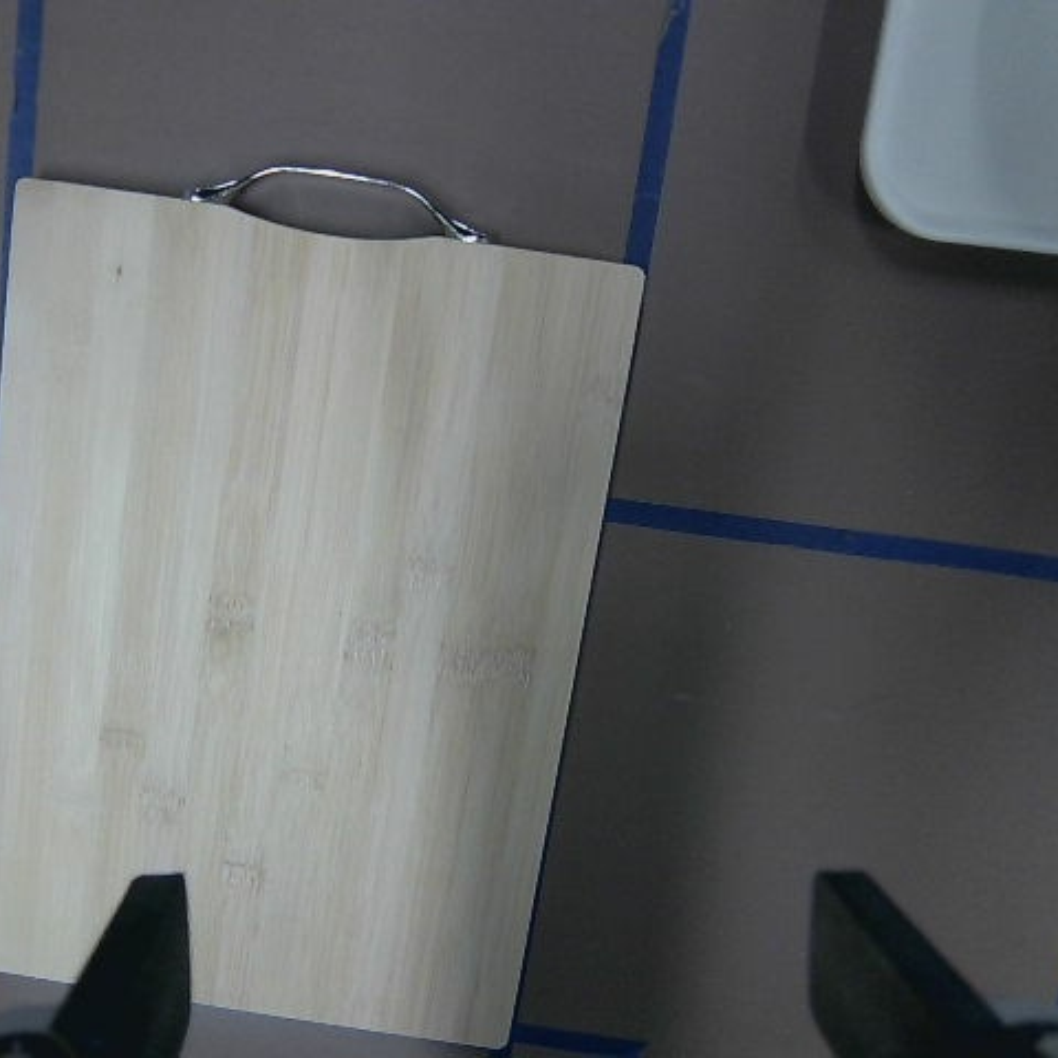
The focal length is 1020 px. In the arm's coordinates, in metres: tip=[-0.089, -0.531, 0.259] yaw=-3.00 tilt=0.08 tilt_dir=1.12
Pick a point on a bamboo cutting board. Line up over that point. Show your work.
Bamboo cutting board: at (305, 463)
Going straight down, the gripper lands at: (469, 573)
Error right in the image: about -0.064 m
Error up in the image: about 0.043 m
Image right, in the arm's axes = (cos(yaw), sin(yaw)) = (cos(-3.00), sin(-3.00)) = (-0.990, -0.141)
Image up, in the arm's axes = (-sin(yaw), cos(yaw)) = (0.141, -0.990)
Move = error right * image right + error up * image up = -0.064 * (-0.990, -0.141) + 0.043 * (0.141, -0.990) = (0.069, -0.034) m
Target = tip + move = (-0.089, -0.531) + (0.069, -0.034) = (-0.020, -0.565) m
Distance to move = sqrt(0.069^2 + (-0.034)^2) = 0.077 m
Lined up already (within 0.02 m)? 0.077 >= 0.02, so no
